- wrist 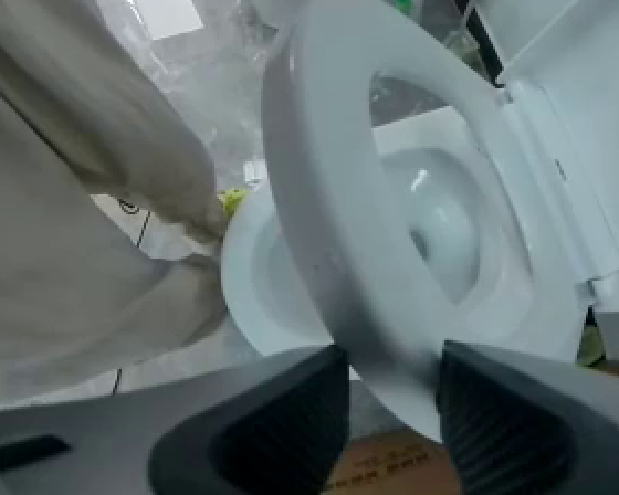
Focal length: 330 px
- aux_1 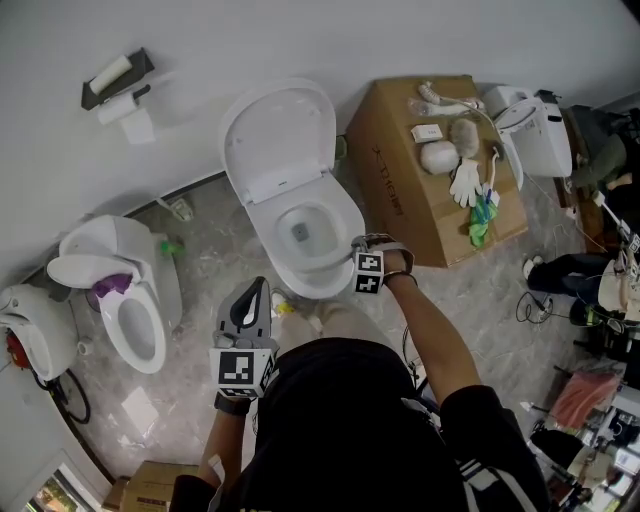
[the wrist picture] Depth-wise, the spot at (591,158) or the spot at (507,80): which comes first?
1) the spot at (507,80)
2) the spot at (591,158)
2
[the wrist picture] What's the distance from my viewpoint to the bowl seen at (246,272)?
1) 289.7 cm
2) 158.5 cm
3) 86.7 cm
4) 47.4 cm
4
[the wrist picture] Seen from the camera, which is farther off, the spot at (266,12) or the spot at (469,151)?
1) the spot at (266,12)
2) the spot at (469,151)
1
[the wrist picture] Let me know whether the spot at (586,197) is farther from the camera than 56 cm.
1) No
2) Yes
1
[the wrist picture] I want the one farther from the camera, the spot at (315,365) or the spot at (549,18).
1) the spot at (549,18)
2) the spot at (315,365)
1
